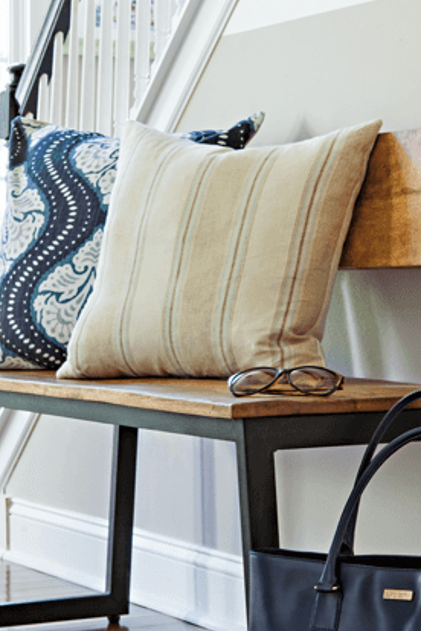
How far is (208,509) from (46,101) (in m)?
1.24

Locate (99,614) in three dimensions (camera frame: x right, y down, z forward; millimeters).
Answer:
(-207, 562, 2652)

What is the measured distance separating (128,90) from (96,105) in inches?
7.1

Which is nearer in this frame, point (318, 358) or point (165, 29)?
point (318, 358)

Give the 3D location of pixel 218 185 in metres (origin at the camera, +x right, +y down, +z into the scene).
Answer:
(0.01, -0.20, 2.15)

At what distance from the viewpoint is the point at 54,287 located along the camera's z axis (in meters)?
2.59

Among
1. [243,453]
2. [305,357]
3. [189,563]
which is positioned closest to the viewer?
[243,453]

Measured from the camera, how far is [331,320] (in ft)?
7.89

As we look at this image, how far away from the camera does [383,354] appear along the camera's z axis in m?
2.26

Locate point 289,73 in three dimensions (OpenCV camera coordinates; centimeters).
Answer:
(14, -43, 251)

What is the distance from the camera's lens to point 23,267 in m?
2.63

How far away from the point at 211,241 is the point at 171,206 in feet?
0.38

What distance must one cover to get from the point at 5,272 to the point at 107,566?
59 cm

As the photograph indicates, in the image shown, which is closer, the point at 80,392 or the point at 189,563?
the point at 80,392

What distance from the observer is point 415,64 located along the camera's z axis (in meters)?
2.17

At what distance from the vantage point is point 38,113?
3507mm

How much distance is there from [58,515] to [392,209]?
1449 mm

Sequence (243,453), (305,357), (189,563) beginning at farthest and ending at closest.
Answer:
(189,563) > (305,357) > (243,453)

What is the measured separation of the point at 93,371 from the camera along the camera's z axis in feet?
7.38

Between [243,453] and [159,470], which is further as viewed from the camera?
[159,470]

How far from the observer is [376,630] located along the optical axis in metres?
1.52

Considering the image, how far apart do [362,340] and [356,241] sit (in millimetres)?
217

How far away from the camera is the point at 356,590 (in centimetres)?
154
